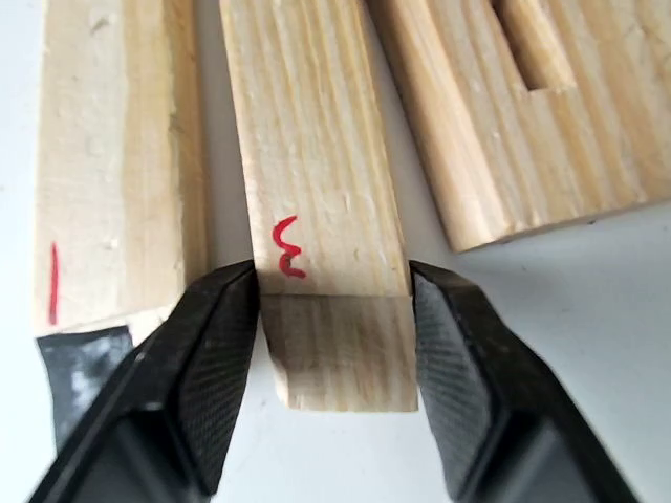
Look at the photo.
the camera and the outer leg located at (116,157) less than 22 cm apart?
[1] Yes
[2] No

[1]

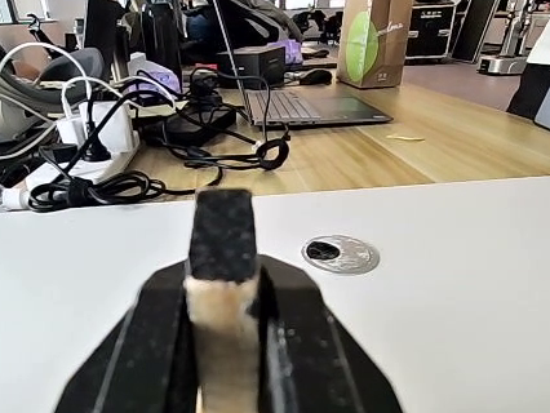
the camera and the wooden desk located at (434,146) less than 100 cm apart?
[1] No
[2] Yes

[2]

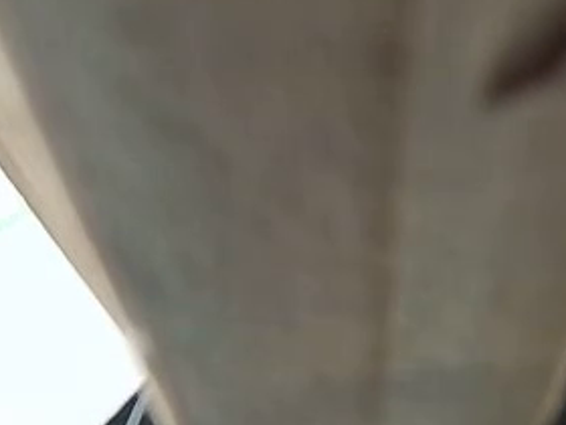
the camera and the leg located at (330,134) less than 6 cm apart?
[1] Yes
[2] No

[1]

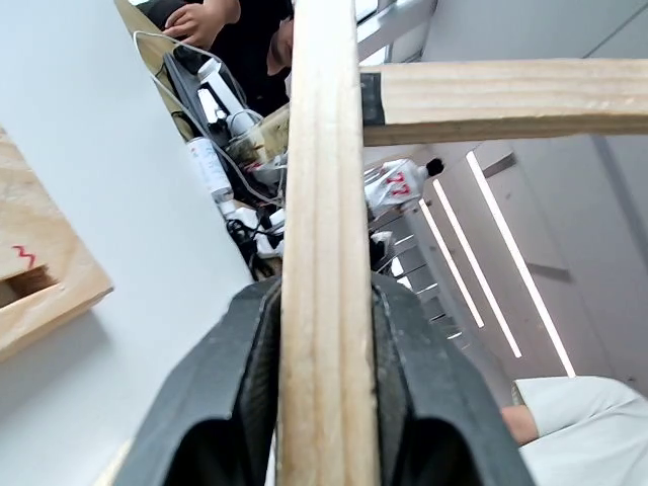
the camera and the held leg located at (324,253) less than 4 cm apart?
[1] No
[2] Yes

[1]

